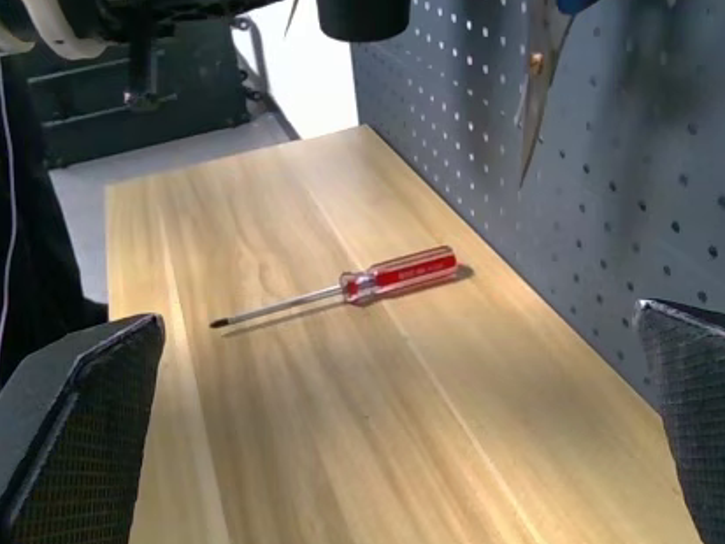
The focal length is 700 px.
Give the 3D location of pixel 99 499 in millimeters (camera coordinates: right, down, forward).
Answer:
(-29, 25, 74)

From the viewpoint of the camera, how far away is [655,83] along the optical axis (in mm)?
301

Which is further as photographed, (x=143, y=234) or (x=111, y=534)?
(x=143, y=234)

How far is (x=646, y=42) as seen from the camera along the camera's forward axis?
299 millimetres

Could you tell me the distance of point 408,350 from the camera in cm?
42.1

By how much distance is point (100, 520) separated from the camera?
74 mm

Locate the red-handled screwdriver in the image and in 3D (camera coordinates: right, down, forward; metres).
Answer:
(339, 290), at (-0.016, 0.013, 0.480)

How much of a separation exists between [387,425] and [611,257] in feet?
0.491

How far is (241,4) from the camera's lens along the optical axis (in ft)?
1.138

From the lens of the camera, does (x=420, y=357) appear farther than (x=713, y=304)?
Yes

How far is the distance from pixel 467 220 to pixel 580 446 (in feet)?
0.792

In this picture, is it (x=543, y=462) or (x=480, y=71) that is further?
(x=480, y=71)

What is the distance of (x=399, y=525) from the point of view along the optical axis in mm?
316

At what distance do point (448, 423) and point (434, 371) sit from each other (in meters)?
0.043

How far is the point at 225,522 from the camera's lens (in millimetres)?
326

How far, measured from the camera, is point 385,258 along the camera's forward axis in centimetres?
51.2

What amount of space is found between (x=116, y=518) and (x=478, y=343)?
355mm

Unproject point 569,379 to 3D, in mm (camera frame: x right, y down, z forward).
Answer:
(113, 59, 382)
